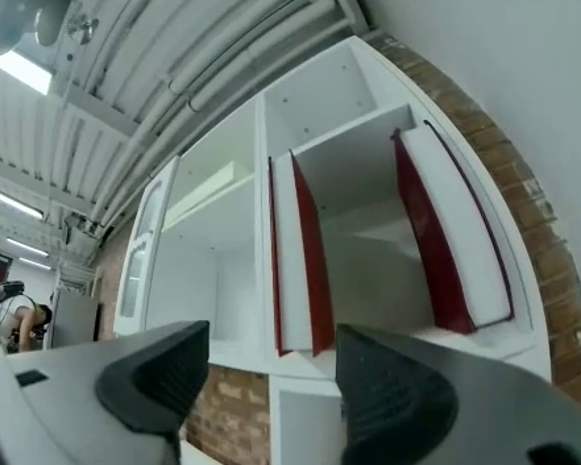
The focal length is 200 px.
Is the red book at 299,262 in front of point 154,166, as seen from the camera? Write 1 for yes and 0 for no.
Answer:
1
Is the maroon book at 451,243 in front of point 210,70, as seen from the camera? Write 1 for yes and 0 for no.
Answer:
1
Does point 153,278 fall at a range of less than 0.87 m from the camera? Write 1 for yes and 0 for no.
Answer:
1
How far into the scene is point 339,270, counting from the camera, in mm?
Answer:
Point 339,270 appears at a camera distance of 473 mm.
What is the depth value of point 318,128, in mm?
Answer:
Point 318,128 sits 609 mm from the camera.
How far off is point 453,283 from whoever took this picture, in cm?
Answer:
The camera sees point 453,283 at a depth of 15.4 cm.
